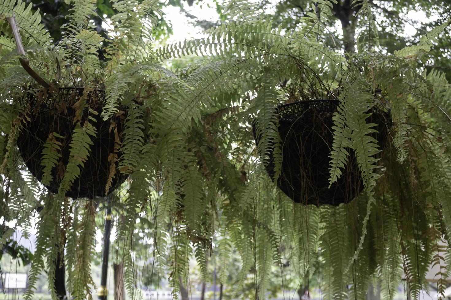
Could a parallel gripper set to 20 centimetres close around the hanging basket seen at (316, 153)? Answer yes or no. no
